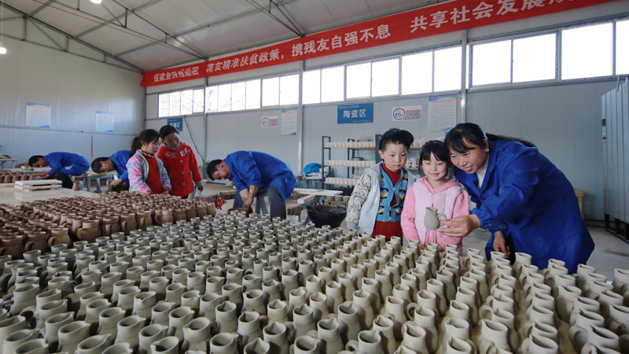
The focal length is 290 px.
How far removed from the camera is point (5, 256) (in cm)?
99

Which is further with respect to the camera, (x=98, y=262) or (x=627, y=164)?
(x=627, y=164)

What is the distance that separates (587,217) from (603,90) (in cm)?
196

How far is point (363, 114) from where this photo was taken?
6.49 m

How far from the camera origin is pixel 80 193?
114 inches

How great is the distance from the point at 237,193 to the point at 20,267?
7.80 ft

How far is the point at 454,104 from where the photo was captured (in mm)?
5496

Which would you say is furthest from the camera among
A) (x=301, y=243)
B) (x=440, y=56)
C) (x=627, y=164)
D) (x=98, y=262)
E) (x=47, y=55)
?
(x=47, y=55)

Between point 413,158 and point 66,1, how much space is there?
8.85m

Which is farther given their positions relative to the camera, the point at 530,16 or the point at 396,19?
the point at 396,19

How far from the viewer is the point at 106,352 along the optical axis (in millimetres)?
531

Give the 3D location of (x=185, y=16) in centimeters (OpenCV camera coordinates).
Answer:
(-315, -394, 723)

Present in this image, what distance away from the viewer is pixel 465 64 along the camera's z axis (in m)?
5.32

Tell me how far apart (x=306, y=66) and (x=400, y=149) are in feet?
19.7

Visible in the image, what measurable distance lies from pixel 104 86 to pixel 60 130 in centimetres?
190

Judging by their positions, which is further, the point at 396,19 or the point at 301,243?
the point at 396,19

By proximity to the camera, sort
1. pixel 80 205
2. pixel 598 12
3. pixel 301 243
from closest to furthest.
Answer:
pixel 301 243
pixel 80 205
pixel 598 12

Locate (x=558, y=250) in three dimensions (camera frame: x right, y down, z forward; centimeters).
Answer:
(109, 33, 132)

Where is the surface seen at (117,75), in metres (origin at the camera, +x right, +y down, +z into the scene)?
(-6.66, -3.45, 9.98)

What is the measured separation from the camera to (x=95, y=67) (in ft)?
31.0

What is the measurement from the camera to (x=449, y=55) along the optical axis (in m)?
5.52

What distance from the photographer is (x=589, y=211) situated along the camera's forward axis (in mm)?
4617

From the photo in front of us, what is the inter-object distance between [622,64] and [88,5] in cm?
1062
